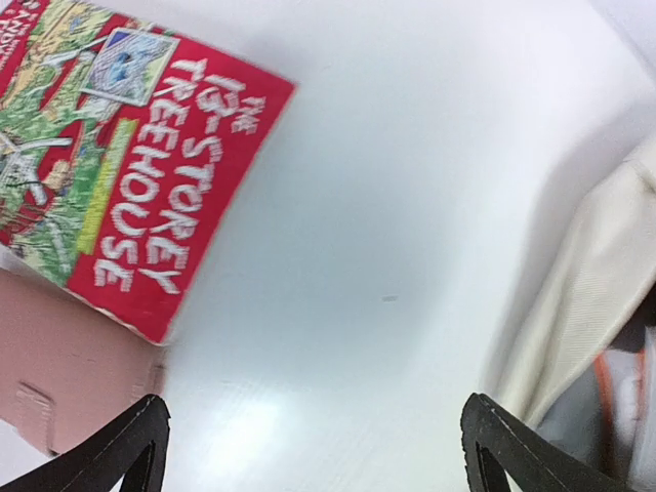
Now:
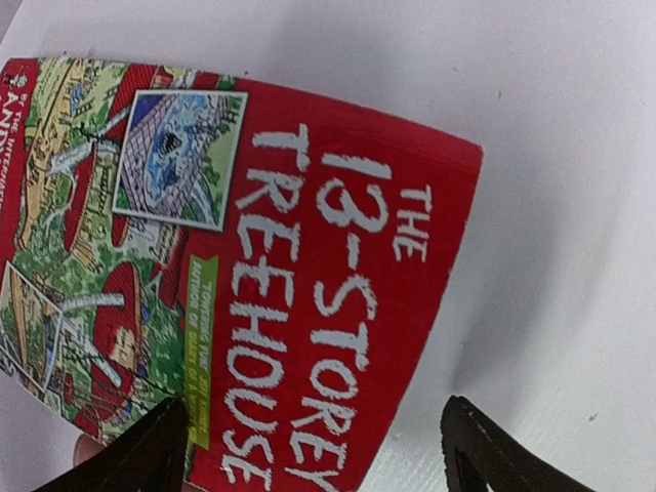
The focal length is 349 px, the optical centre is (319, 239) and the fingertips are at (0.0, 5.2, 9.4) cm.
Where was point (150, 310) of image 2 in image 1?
[83, 148]
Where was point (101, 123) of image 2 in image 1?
[87, 41]
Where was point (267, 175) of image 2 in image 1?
[175, 81]
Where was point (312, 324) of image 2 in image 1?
[180, 161]
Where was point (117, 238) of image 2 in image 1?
[77, 105]
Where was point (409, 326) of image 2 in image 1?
[235, 167]
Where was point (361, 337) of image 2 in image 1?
[208, 171]
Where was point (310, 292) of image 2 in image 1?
[183, 143]
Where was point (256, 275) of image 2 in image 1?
[154, 131]
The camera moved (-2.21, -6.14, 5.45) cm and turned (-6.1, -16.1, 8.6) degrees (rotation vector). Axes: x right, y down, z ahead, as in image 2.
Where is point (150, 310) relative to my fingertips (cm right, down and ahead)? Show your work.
Match in image 1: (83, 148)
Lens distortion: too large to triangulate
Depth ≈ 9.1 cm
Right of the camera ≈ -4.8 cm
Down from the camera ≈ 2.0 cm
Offset = (right, down, depth) - fingertips = (-4.8, 2.0, 9.1) - (0.0, 5.2, 9.4) = (-4.8, -3.2, -0.3) cm
Would closing now pinch that exact spot? no
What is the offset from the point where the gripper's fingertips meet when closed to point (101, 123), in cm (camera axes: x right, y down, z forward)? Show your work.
Match in image 1: (87, 41)
Lens distortion: too large to triangulate
Depth ≈ 9.4 cm
Right of the camera ≈ -7.0 cm
Down from the camera ≈ -3.8 cm
Offset = (right, down, depth) - fingertips = (-7.0, -3.8, 9.4) - (0.0, 5.2, 9.4) = (-7.0, -9.0, 0.0) cm
Would closing now pinch that exact spot? no
